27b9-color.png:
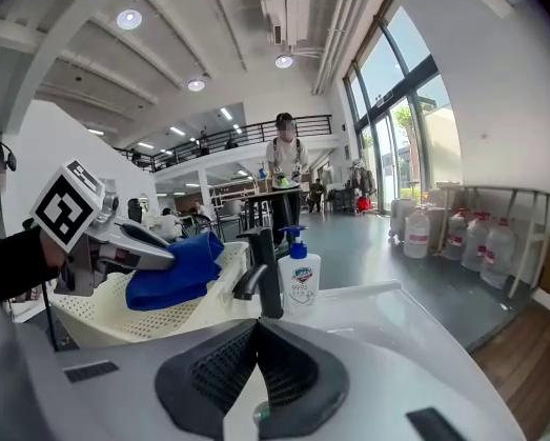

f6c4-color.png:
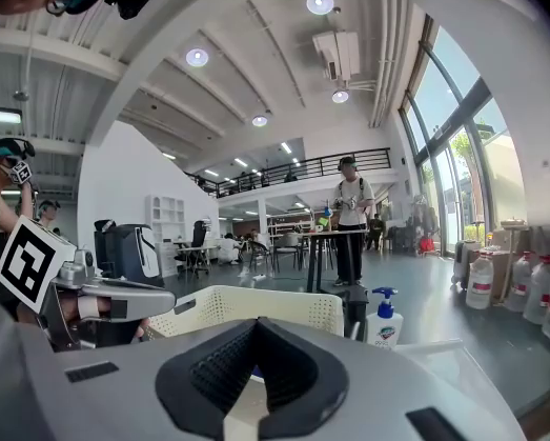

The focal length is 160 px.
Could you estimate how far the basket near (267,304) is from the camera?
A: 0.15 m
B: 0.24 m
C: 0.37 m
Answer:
C
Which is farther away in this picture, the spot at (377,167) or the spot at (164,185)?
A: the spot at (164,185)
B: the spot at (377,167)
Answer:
B
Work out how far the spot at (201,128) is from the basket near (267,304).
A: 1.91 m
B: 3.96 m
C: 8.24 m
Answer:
C
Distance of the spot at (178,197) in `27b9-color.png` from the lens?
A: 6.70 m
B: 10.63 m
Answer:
A
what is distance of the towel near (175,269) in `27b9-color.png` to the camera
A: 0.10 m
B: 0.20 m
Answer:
B
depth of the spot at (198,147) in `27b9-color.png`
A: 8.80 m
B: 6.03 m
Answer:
B
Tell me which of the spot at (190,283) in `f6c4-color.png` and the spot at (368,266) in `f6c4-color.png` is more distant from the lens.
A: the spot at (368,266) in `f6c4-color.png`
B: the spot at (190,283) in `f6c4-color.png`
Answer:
A
